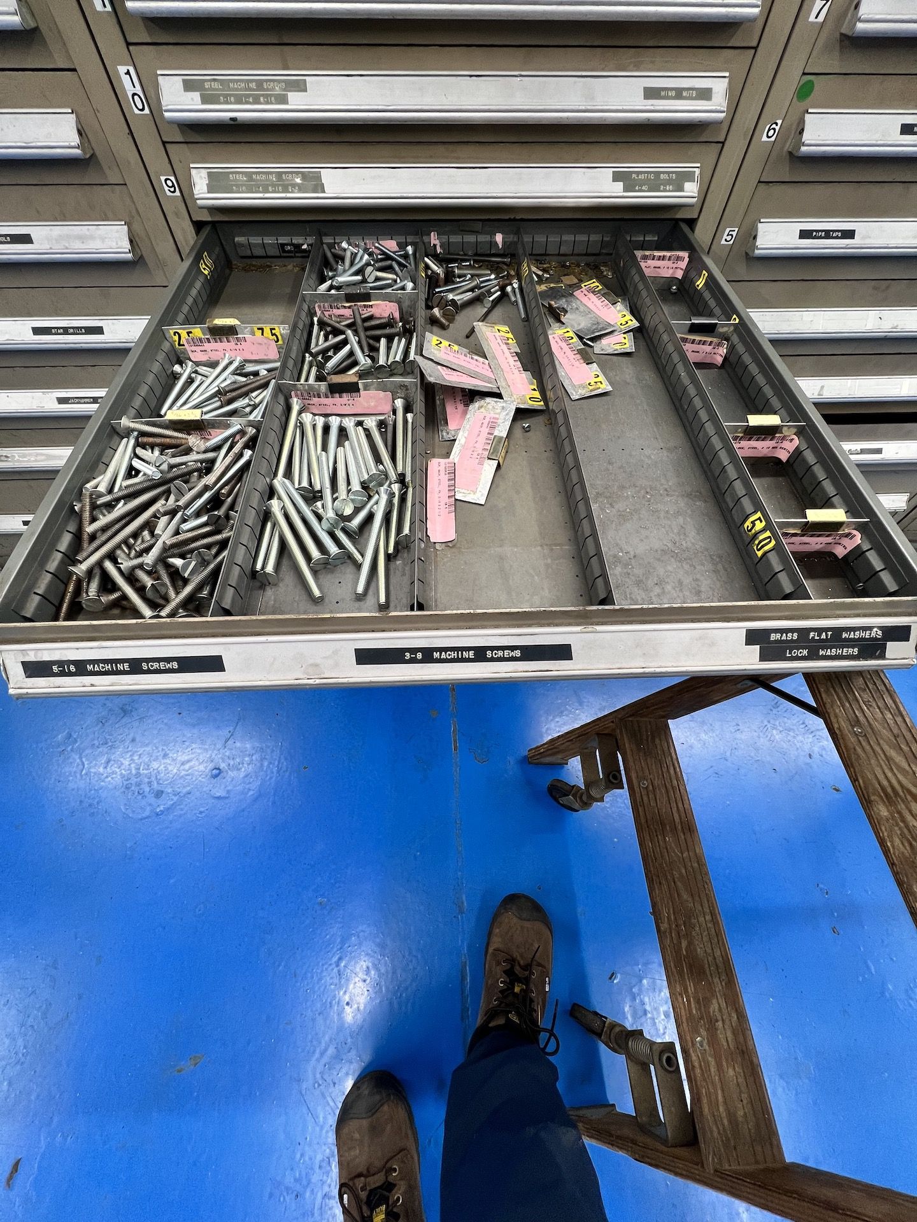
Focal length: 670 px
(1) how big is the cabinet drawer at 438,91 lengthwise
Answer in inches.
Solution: Around 26.0 in, longest side.
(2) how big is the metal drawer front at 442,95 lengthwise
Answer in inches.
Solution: Around 24.8 in, longest side.
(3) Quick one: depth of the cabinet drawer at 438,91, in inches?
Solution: That's 29.7 in.
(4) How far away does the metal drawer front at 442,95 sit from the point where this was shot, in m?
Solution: Close to 0.755 m.
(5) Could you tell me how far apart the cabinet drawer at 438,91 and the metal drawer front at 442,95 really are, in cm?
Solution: My estimate is 0.6 cm.
